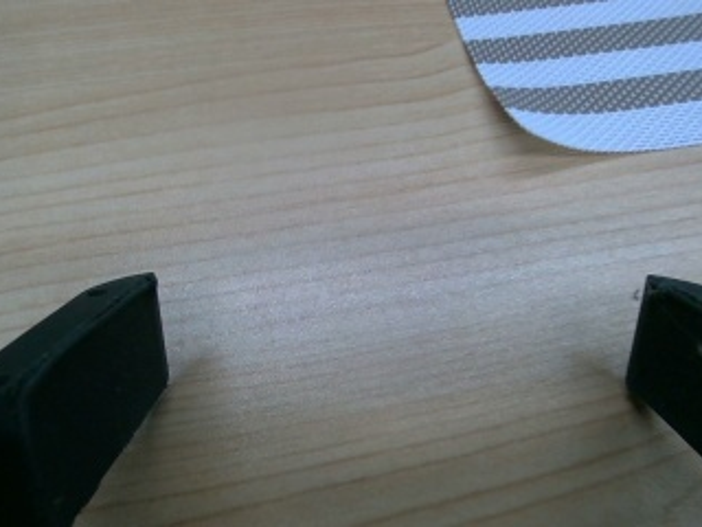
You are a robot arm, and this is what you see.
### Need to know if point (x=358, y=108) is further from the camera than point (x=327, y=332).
yes

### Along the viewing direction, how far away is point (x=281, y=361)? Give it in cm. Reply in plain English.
Maybe 10.0 cm.

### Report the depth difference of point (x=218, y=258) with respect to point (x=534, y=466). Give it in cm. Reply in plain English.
That's about 2.1 cm.

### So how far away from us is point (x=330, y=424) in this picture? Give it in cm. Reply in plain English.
The depth is 9.4 cm.

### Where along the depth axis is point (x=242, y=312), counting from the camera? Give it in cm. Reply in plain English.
Looks like 10.5 cm.

